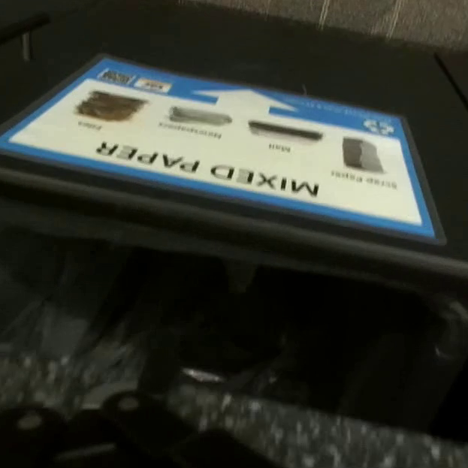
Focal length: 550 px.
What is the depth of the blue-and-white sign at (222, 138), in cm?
40.7
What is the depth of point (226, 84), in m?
0.517
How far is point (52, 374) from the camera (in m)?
0.185
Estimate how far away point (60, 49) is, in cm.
53.2
